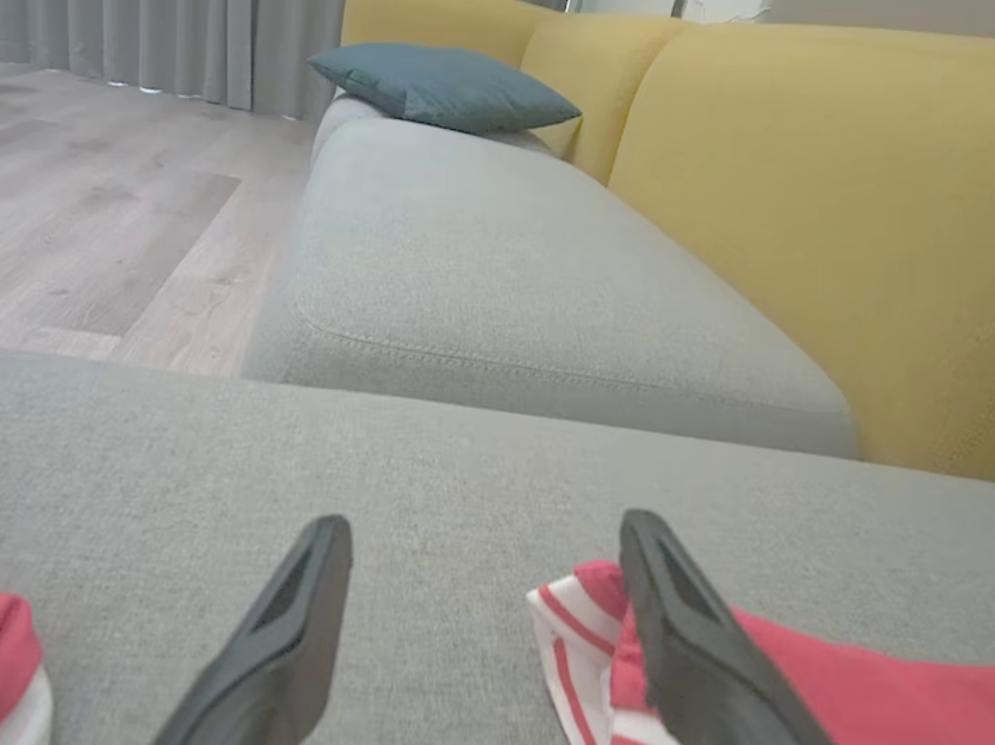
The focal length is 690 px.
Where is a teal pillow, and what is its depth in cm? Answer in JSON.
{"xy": [440, 86], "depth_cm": 143.9}
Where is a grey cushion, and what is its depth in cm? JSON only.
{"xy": [484, 289], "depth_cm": 59.3}
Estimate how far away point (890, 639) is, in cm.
26.6
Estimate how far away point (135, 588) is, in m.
0.21
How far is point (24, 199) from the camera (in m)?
1.54
